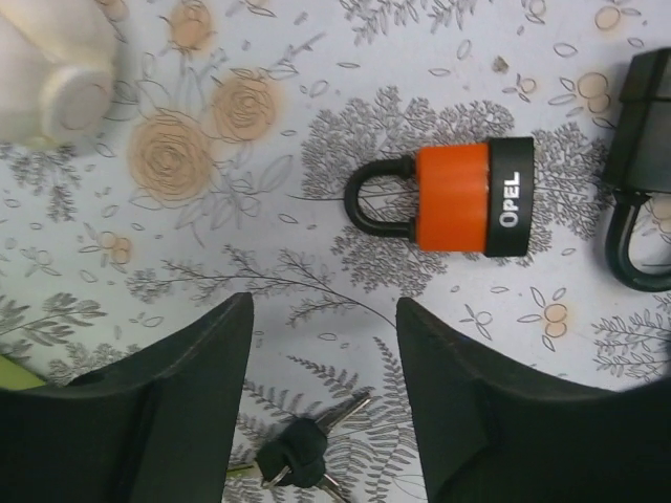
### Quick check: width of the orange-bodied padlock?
1.6 inches

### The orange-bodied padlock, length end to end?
2.9 inches

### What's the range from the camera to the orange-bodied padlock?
6.0 inches

